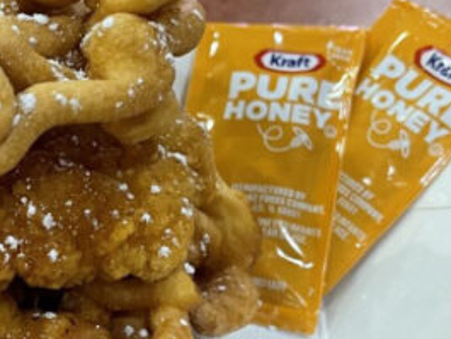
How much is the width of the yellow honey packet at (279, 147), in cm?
3.4 cm
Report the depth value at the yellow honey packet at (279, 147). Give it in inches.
13.6 in
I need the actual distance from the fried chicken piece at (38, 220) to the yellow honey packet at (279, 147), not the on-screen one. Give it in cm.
10.2 cm
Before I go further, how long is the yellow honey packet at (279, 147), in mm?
81 mm
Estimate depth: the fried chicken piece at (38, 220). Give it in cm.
26.7 cm
